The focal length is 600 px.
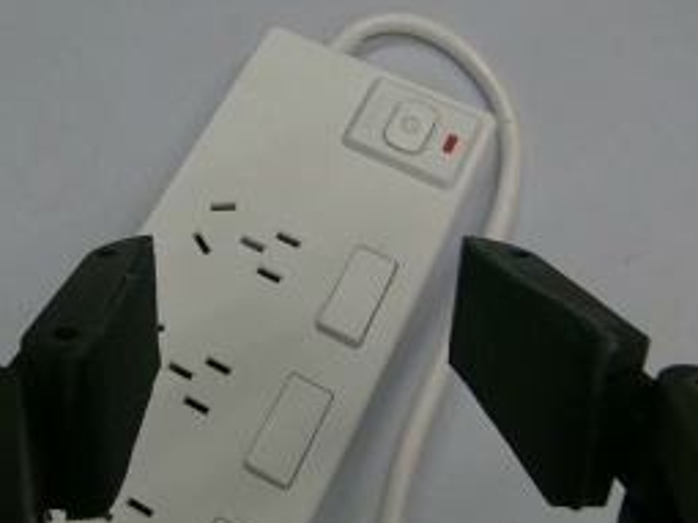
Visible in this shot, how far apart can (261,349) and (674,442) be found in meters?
0.116

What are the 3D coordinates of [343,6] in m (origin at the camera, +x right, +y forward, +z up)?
(-0.003, 0.243, 0.102)

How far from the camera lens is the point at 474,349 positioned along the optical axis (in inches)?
4.18

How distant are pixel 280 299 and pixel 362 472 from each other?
2.37 inches

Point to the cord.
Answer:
[510,154]

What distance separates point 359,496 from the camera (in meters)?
0.183

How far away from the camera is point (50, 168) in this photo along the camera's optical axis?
208 millimetres

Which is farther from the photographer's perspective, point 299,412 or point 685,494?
point 299,412

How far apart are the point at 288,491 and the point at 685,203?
171 mm

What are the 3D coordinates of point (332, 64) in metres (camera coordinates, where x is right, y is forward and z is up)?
(-0.006, 0.204, 0.067)

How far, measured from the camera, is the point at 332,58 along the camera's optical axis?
20.5cm

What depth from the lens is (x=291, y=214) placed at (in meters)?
0.185

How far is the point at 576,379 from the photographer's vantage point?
0.271ft

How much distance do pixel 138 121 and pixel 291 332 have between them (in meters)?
0.107

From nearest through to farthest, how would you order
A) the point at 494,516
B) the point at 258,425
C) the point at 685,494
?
the point at 685,494, the point at 258,425, the point at 494,516

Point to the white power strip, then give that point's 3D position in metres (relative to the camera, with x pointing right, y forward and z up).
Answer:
(291, 305), at (-0.017, 0.175, -0.013)

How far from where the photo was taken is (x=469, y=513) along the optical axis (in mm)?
185

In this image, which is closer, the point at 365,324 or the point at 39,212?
the point at 365,324

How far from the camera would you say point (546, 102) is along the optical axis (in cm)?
23.6
